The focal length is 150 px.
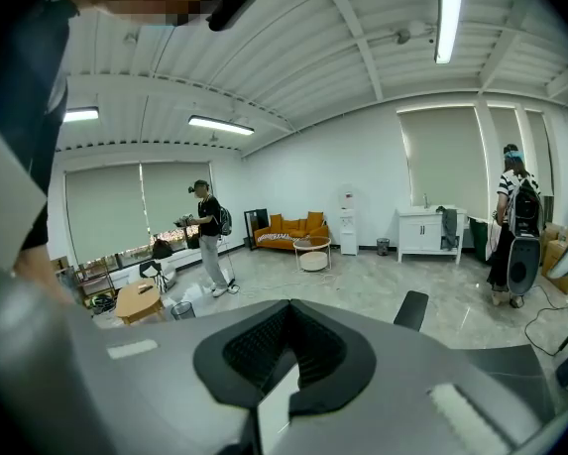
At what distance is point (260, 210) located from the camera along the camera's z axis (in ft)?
12.398

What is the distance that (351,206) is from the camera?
237.6 cm

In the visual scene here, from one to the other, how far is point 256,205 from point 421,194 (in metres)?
3.733

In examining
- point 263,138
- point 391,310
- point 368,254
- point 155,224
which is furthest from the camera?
point 263,138

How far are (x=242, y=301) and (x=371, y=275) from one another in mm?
1673

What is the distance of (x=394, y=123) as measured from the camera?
5.788 ft

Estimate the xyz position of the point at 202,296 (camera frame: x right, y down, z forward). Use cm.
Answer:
(-114.0, 96.4, 185.4)

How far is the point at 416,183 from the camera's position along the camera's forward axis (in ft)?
5.977

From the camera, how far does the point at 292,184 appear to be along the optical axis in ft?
10.633

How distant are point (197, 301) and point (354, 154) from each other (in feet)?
10.983

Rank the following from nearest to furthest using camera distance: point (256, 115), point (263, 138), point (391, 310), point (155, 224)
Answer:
1. point (391, 310)
2. point (256, 115)
3. point (155, 224)
4. point (263, 138)

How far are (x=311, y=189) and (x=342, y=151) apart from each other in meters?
0.961

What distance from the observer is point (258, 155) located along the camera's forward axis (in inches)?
144.80

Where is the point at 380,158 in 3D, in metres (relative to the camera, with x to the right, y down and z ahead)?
(1.577, -1.153, 2.062)

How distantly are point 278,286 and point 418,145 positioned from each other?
3030 millimetres

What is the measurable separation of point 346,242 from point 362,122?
84.23 inches

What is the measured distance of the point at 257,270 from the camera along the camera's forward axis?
2.504 metres

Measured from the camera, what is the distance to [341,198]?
96.59 inches

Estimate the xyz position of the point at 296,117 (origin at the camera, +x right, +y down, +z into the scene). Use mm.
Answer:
(230, -2158, 2532)

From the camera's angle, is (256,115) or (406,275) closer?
(406,275)

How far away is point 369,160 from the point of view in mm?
2180

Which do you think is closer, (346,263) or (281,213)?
(346,263)

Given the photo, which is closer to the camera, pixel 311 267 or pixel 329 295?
pixel 329 295
